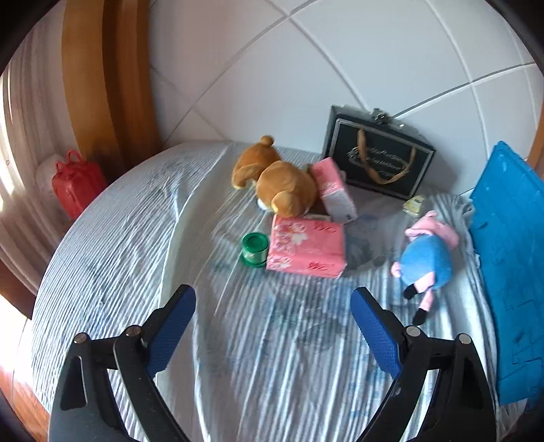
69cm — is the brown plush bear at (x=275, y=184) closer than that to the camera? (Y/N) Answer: Y
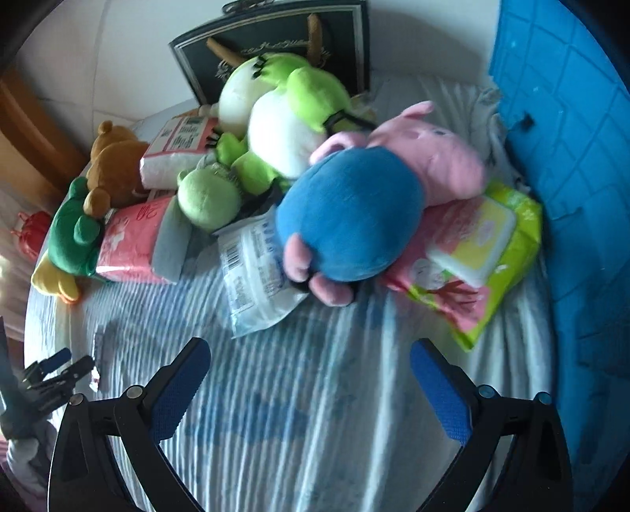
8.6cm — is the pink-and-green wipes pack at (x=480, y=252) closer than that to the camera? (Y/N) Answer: N
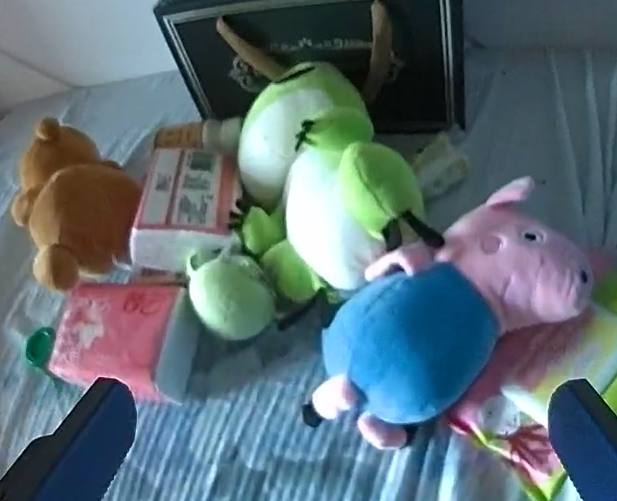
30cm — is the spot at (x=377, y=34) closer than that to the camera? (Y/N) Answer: N
